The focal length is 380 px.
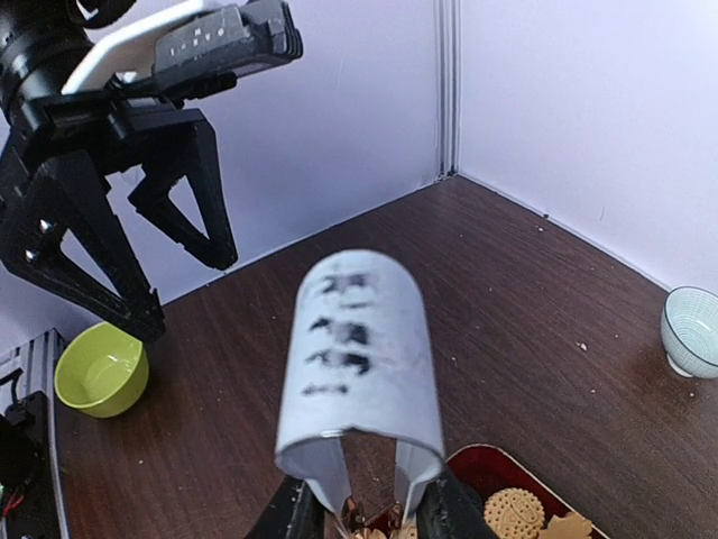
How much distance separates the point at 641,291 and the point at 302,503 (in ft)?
1.619

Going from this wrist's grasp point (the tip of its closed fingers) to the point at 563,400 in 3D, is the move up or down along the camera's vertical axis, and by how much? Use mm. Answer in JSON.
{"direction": "down", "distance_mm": 69}

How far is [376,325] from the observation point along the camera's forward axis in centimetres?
6.1

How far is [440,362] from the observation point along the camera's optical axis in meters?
0.356

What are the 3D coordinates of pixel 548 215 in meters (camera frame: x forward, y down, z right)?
(0.564, -0.084, 0.297)

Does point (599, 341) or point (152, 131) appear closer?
point (152, 131)

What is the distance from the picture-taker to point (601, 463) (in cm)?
25.0

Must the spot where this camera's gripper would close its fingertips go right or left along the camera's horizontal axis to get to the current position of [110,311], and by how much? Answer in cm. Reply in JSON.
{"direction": "left", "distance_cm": 10.3}

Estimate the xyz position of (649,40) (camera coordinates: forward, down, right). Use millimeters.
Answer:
(306, -267, 336)

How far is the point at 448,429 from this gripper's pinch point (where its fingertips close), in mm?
234

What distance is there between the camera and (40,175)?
0.089 metres

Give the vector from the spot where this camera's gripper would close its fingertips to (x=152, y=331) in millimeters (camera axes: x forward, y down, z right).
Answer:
(42, -29, -86)

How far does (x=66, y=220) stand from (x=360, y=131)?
0.509 meters

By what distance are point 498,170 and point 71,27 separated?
0.620 m

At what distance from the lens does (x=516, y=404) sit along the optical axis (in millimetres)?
309

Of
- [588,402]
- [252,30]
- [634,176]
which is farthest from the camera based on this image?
[634,176]

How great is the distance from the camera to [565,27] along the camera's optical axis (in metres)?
0.389

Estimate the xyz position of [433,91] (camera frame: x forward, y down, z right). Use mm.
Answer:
(601, -301, 118)

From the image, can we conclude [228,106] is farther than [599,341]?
Yes

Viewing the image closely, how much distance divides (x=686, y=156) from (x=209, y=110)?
589 mm

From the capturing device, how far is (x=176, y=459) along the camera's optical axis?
284 mm

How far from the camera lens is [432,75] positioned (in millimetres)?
584

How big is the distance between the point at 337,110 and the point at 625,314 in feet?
1.545

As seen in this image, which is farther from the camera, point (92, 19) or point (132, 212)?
point (132, 212)

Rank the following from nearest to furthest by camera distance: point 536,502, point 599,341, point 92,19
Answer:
point 92,19, point 536,502, point 599,341

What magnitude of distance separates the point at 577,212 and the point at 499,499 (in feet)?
1.438

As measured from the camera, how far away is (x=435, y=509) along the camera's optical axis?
0.062 meters
